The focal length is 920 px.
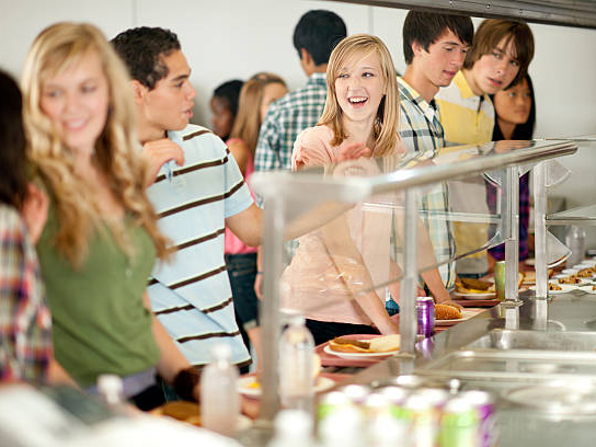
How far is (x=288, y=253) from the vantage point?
2.58m

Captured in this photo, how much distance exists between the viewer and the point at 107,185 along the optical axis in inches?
76.9

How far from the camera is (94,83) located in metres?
1.89

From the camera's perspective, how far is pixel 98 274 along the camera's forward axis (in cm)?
183

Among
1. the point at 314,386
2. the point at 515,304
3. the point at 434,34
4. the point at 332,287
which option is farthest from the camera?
the point at 434,34

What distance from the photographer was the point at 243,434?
169cm

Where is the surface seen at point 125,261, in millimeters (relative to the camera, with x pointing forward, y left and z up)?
(1874, 352, -77)

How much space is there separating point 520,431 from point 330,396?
0.51 metres

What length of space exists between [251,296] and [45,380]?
3495 mm

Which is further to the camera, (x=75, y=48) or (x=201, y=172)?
(x=201, y=172)

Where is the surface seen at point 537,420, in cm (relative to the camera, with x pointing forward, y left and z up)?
(195, -51, -42)

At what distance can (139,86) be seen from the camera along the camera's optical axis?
2494 mm

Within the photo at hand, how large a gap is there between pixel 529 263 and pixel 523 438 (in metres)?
3.00

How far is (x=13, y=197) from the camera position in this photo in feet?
5.39

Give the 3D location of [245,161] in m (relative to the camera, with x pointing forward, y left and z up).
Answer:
(5.22, 0.30, 0.35)

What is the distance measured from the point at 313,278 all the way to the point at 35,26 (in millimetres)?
1171

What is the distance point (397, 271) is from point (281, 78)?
329cm

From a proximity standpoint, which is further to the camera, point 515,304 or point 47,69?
point 515,304

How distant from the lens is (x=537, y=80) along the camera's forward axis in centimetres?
530

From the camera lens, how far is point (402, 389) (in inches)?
73.1

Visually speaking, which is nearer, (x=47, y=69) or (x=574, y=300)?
(x=47, y=69)

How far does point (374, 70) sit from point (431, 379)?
139 centimetres

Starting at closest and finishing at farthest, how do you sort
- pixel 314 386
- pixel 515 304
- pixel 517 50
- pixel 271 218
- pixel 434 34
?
pixel 271 218 < pixel 314 386 < pixel 515 304 < pixel 434 34 < pixel 517 50
